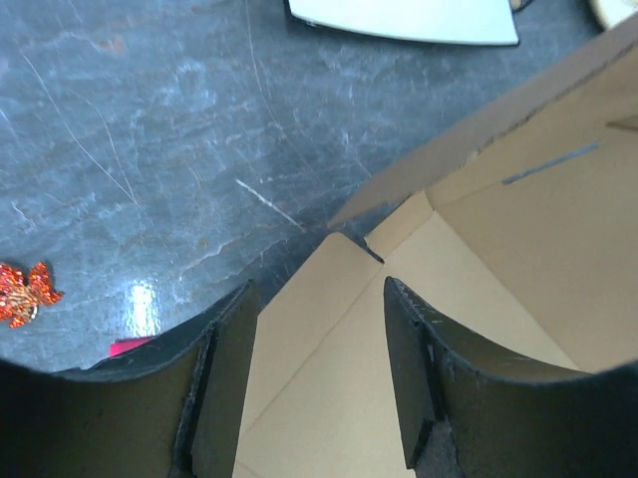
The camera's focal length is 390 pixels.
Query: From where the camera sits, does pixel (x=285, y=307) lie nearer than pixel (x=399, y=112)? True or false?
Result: true
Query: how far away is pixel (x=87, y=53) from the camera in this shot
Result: roughly 28.5cm
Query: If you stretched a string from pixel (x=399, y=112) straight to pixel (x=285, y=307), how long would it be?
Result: roughly 20.1cm
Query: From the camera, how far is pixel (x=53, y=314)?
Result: roughly 26.6cm
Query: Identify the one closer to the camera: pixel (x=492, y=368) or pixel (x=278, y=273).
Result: pixel (x=492, y=368)
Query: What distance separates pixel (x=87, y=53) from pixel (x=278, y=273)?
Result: roughly 21.7cm
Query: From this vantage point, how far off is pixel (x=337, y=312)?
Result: roughly 30.8cm
